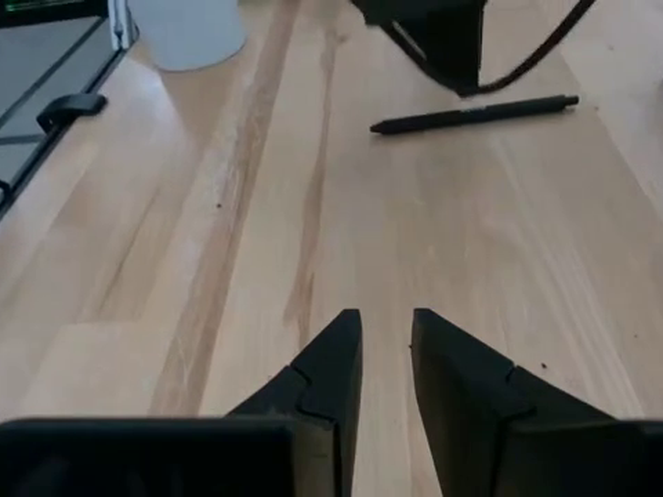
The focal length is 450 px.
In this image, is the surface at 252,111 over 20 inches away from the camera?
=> no
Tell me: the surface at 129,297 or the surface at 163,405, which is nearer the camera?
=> The surface at 163,405.
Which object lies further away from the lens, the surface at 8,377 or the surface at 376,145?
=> the surface at 376,145
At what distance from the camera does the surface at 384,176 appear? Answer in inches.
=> About 11.4 inches from the camera.
